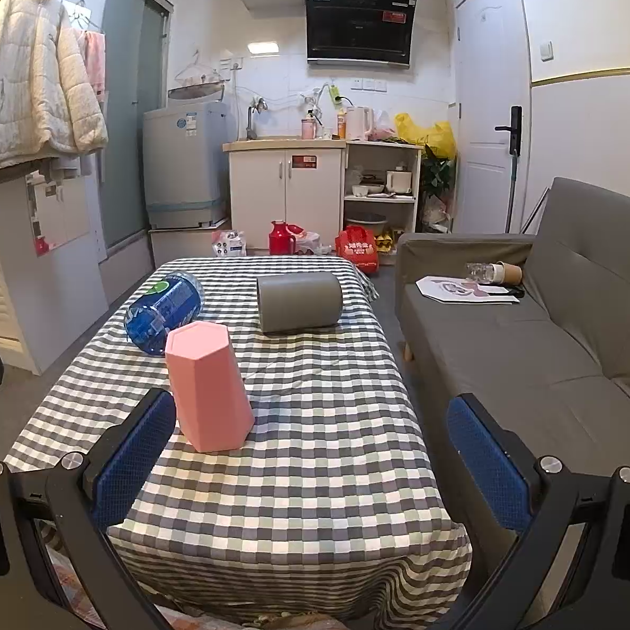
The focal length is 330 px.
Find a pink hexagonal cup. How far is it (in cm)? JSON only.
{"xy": [208, 385], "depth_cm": 21.7}
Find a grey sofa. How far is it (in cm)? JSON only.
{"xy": [578, 345], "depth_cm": 70.2}
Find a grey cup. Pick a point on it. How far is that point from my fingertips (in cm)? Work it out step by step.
Where the fingertips would meet: pixel (315, 387), depth ≈ 12.9 cm
Grey cup: pixel (300, 301), depth ≈ 38.8 cm
Forward = object depth − fingertip depth = 38.8 − 12.9 = 25.9 cm
Right of the fingertips ≈ -1.6 cm
Down from the fingertips ≈ -3.2 cm
Distance = √(forward² + right² + down²) = √(25.9² + (-1.6)² + (-3.2)²) = 26.1 cm
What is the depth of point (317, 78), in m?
1.942
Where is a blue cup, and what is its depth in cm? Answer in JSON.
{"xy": [163, 311], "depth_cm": 34.5}
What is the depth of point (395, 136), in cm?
192.1
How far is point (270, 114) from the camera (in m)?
2.055
